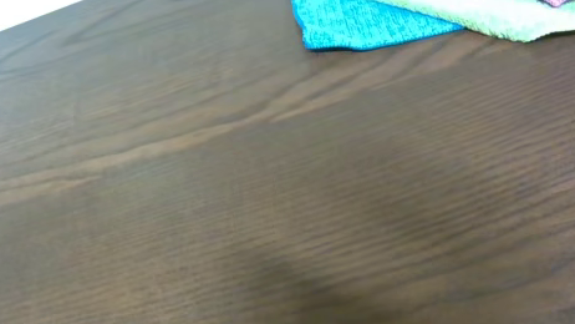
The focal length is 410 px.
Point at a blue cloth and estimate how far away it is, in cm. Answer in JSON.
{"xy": [370, 20], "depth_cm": 33.2}
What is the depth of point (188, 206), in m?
0.27
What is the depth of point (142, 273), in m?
0.25
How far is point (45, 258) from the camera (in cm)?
28.1
